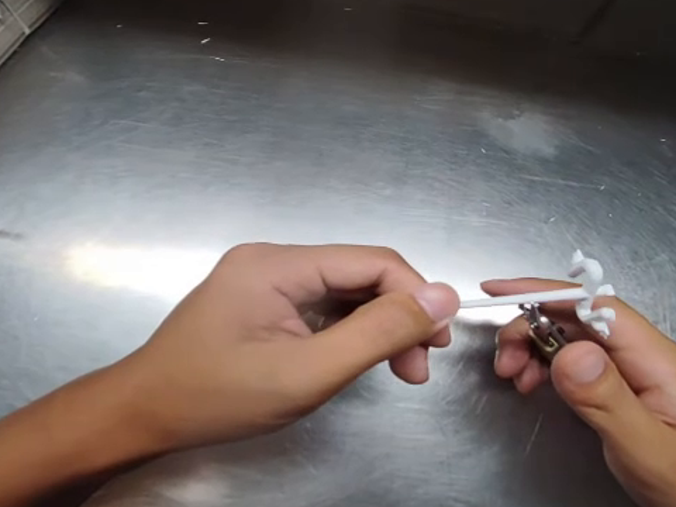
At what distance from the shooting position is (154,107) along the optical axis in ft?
1.063

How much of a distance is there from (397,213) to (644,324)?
16.7 cm

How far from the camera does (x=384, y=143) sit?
316 mm

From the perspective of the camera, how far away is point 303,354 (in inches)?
5.67

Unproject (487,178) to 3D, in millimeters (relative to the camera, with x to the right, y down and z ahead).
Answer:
(108, -73, 307)

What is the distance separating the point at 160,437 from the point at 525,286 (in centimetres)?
15.7

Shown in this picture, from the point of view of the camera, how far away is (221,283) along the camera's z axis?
0.507 feet

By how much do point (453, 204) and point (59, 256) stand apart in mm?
243

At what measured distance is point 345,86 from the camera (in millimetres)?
335

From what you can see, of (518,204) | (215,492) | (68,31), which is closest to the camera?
(215,492)

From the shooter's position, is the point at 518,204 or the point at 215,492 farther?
the point at 518,204

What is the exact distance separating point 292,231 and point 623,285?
0.224 meters

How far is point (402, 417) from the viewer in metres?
0.255

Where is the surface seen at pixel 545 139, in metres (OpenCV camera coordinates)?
(0.163, -0.118, 0.322)

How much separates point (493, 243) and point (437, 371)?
111mm

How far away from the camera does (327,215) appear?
0.966ft

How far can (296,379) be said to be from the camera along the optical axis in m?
0.143

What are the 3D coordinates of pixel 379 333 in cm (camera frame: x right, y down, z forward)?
(1.4, 3.3, 14.3)

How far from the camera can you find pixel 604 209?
30.2 centimetres

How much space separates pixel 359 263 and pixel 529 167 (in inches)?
8.79

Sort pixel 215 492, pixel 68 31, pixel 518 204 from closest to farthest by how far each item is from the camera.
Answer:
pixel 215 492 < pixel 518 204 < pixel 68 31

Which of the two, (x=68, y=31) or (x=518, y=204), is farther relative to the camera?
(x=68, y=31)
